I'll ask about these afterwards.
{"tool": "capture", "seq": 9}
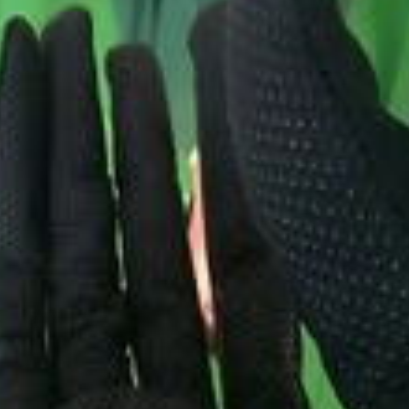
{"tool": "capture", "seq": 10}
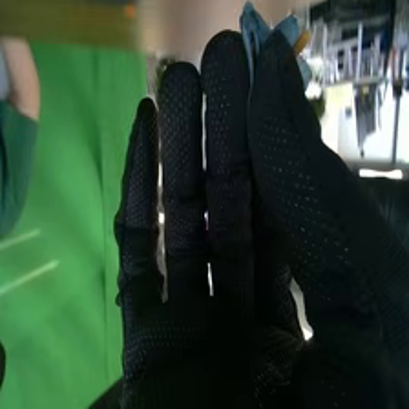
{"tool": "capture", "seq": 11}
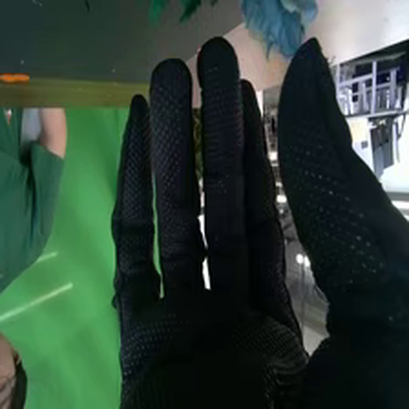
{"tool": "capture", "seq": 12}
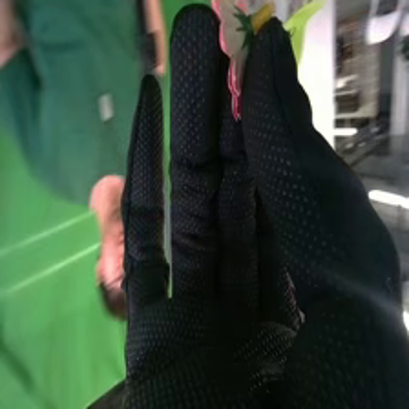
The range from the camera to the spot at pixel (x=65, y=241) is 111 centimeters.
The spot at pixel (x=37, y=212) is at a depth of 103 centimeters.
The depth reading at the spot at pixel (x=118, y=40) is 66 centimeters.
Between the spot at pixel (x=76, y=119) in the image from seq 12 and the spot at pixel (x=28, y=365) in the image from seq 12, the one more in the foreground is the spot at pixel (x=76, y=119) in the image from seq 12.
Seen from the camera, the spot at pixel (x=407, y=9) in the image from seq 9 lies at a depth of 136 centimeters.
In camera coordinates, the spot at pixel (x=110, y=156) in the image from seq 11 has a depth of 122 centimeters.
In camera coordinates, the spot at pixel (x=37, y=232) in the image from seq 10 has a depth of 105 centimeters.
